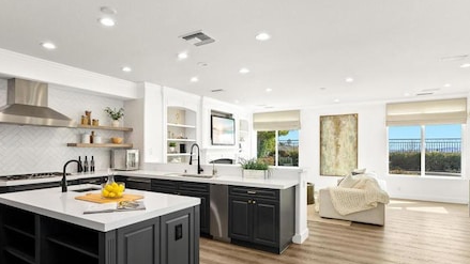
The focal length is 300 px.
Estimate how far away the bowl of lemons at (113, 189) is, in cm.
260.7
